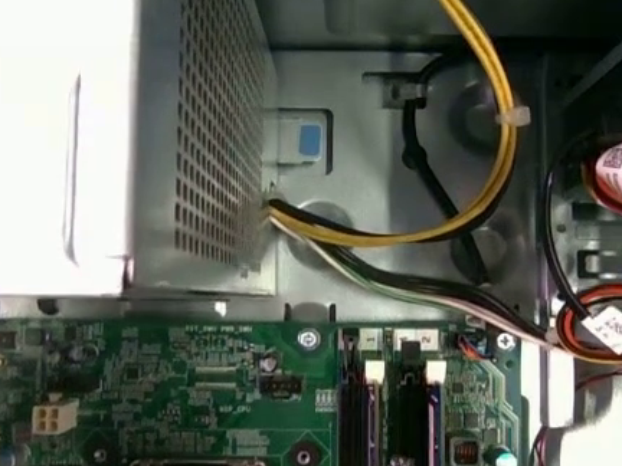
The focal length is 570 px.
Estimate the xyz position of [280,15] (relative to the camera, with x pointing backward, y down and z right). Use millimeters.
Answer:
(-206, -76, -11)

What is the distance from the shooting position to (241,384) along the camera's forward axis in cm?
21.0

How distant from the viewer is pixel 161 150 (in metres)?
0.087

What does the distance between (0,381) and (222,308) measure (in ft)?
0.284

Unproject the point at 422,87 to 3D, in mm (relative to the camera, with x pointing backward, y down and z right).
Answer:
(-226, -57, 44)

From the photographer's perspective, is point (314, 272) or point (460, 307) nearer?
point (460, 307)

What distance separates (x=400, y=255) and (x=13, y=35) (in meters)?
0.167

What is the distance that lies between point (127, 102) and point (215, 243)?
0.050 meters

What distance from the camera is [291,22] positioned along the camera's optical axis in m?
0.213

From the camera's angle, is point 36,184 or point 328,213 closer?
point 36,184

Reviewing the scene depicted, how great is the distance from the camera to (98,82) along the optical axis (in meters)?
0.076

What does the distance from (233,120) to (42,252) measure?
0.253 feet

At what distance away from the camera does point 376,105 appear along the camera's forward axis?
0.231m

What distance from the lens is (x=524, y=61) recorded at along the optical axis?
225 millimetres

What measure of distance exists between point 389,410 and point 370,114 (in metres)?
0.116

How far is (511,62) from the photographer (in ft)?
0.740

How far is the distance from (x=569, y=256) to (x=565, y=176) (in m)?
0.031

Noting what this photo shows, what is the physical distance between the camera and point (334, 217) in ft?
0.745

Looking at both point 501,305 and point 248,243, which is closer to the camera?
point 248,243

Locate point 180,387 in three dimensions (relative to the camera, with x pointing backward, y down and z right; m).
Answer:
(-0.212, 0.058, -0.048)

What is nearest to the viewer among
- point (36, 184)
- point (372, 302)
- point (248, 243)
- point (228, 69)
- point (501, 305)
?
point (36, 184)

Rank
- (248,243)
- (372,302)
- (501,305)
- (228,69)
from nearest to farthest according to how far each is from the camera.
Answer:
(228,69), (248,243), (501,305), (372,302)

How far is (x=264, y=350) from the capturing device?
0.695ft
